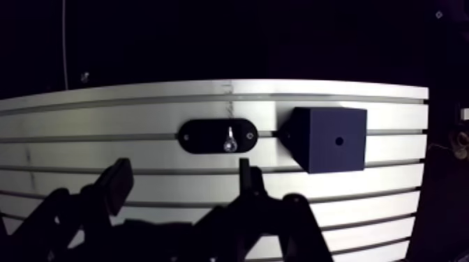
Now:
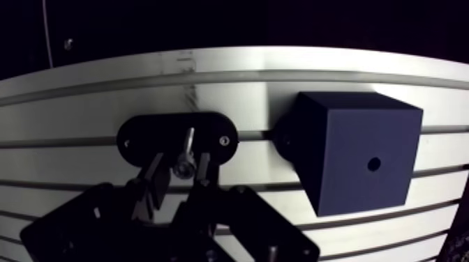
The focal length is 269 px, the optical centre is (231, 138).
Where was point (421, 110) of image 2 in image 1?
[365, 110]
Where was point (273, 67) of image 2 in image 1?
[279, 91]
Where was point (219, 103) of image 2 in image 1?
[246, 113]
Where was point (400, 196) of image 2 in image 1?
[359, 163]
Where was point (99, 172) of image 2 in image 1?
[159, 159]
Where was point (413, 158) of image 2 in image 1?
[364, 139]
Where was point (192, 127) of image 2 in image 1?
[230, 126]
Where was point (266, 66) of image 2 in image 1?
[275, 91]
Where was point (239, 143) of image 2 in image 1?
[258, 138]
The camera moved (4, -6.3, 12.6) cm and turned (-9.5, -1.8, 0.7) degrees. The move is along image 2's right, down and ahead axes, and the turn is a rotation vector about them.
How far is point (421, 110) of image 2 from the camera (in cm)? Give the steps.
Match in image 1: (365, 110)
Lens distortion: too large to triangulate
Estimated depth ≈ 14.6 cm
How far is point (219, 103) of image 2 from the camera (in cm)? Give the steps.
Match in image 1: (246, 113)
Lens distortion: small
Without the rotation = (246, 113) rotated by (9.5, 1.8, -0.7) degrees = (254, 67)
Shift in y = 67 - 103 = -36 px
Pixels from centre = 67 - 138 = -71 px
Depth = (focal length * move down - pixels from centre * move ahead) / shift = (269 * (-6.3) - (-71) * 12.6) / (-36) = (-1694.7 - (-894.6)) / (-36) = -800.1 / (-36) = 22.2 cm
